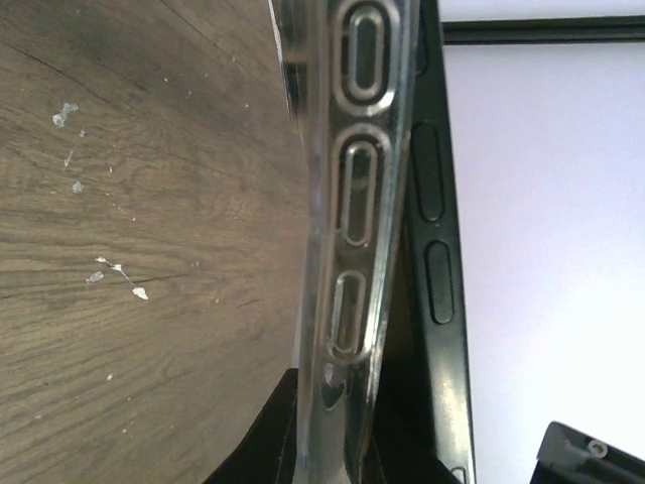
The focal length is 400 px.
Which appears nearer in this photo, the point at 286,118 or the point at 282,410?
the point at 282,410

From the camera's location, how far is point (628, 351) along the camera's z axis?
0.638 metres

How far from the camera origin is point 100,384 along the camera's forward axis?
305 mm

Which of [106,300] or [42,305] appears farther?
[106,300]

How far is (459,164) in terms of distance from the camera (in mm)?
712

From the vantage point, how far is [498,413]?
0.695 metres

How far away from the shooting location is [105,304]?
300 millimetres

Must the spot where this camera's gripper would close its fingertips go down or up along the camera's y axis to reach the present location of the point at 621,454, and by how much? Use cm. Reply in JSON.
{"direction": "down", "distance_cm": 5.3}

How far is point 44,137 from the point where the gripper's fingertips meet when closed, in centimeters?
24.8

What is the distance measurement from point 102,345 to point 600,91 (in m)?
0.788

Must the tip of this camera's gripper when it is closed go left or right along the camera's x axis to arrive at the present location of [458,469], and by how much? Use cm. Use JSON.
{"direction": "right", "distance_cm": 2.1}

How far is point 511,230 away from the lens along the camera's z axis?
0.688 metres

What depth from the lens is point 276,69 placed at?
530 millimetres

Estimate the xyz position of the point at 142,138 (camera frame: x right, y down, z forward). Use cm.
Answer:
(-14.8, -8.6, 31.6)

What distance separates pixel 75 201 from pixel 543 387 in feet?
2.410

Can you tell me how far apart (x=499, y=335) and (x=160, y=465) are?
56.4 cm

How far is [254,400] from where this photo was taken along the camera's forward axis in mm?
592

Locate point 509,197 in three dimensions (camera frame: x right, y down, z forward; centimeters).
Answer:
(32.0, -8.5, 68.9)

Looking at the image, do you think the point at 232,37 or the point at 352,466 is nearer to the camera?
the point at 352,466

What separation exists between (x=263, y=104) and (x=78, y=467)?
423 millimetres

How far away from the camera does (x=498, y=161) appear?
2.273 feet

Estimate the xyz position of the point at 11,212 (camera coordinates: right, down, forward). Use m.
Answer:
(-0.183, -0.019, 0.227)

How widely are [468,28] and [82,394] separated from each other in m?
0.762

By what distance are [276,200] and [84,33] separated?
1.129 ft

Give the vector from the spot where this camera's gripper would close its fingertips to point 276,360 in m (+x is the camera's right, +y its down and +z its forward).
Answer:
(-0.084, 0.157, 0.564)

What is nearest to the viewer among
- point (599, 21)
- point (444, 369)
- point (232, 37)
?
point (444, 369)

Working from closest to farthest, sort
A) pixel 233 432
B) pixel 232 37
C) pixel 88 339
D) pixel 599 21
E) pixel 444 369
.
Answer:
pixel 444 369 → pixel 88 339 → pixel 232 37 → pixel 233 432 → pixel 599 21
